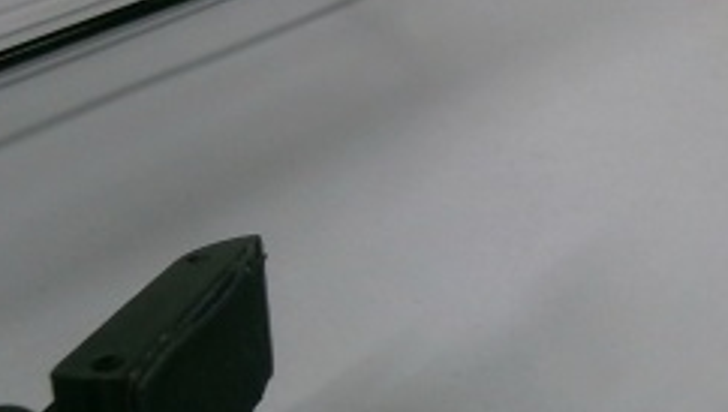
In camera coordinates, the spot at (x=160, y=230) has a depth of 0.15 metres.
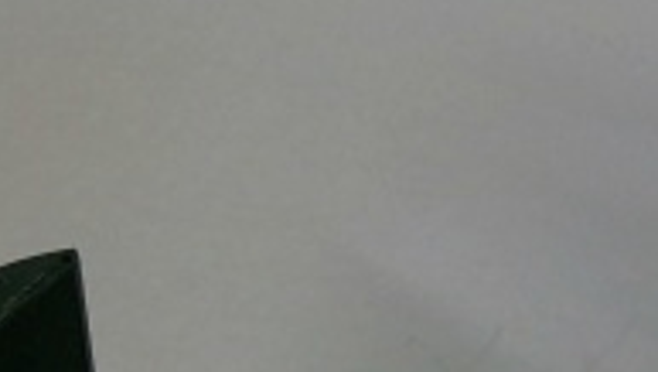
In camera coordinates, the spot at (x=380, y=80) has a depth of 0.20 metres.
